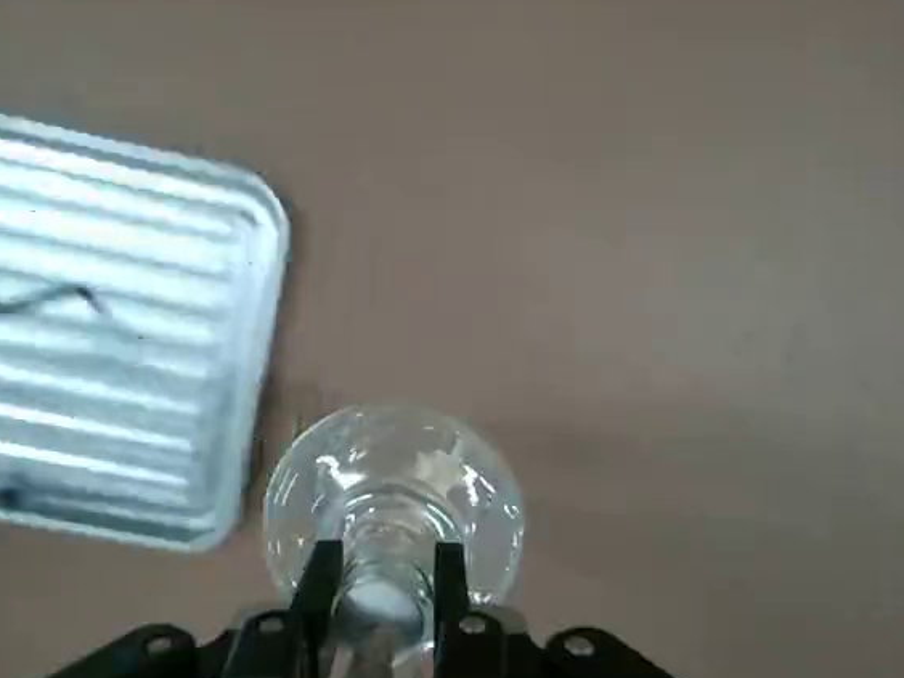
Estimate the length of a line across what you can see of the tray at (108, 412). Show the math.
Real span ≈ 20.0 cm
Edge pixels: (39, 526), (111, 139)
Span in pixels = √((111 − 39)² + (526 − 139)²) = 394 px
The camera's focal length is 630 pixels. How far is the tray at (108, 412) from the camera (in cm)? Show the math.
Depth = focal length × real span ÷ span in pixels = 630 × 20.0 ÷ 394 = 32.0 cm
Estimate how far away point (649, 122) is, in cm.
32.4
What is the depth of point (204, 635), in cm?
34.4
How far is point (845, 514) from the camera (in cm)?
35.8
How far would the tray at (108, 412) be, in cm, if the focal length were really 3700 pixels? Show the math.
Depth = focal length × real span ÷ span in pixels = 3700 × 20.0 ÷ 394 = 187.8 cm
